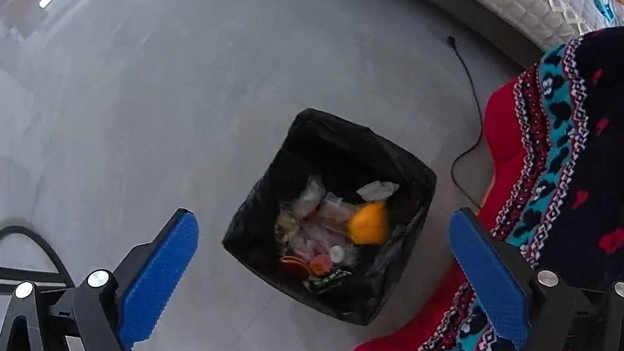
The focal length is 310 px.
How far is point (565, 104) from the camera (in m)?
0.474
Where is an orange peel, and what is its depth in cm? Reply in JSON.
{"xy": [368, 223], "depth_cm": 69.0}
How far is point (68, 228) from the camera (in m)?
0.696
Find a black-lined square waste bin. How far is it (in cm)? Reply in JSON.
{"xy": [417, 167], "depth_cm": 58.2}
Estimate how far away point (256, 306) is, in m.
0.671
